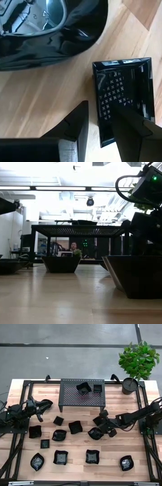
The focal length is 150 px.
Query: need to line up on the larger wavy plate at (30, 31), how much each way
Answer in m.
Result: 0.046 left, 0.053 up
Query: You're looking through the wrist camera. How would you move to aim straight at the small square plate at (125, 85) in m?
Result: 0.022 right, 0.008 up
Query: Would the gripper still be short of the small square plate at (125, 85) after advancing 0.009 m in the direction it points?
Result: Yes
